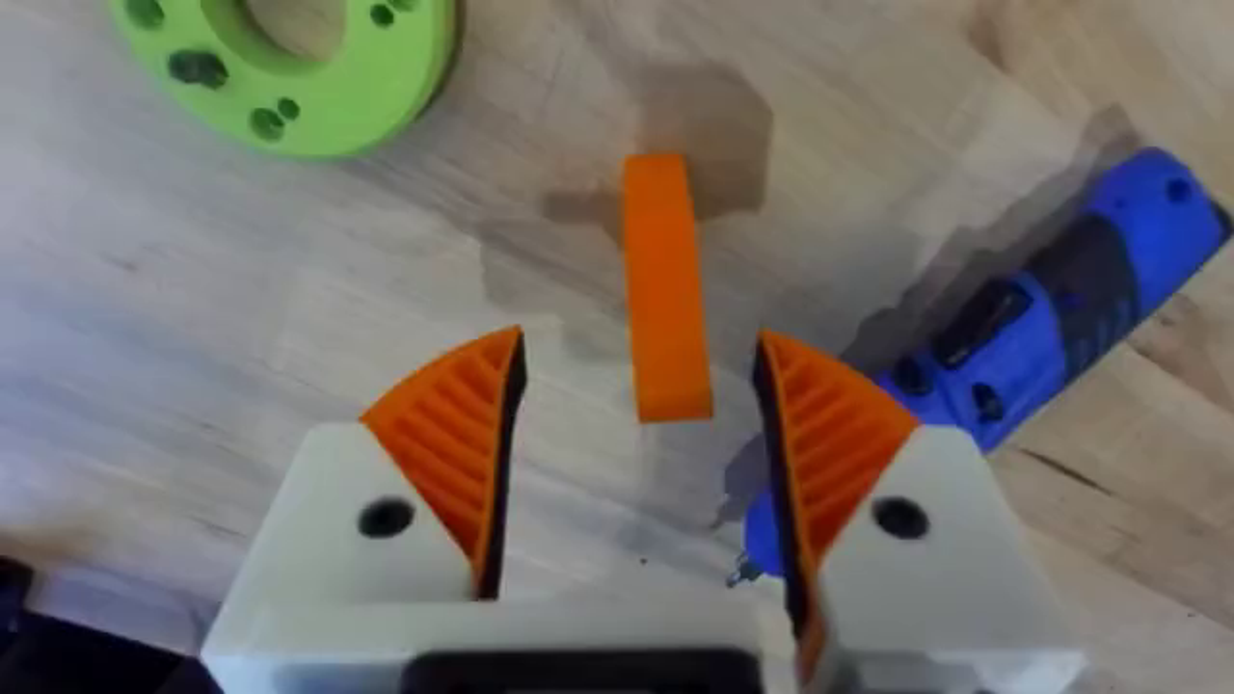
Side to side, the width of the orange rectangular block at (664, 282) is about 0.8 inches.
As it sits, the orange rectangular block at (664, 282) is 3.6 inches tall.
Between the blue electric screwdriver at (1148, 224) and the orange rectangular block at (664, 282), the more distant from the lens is the blue electric screwdriver.
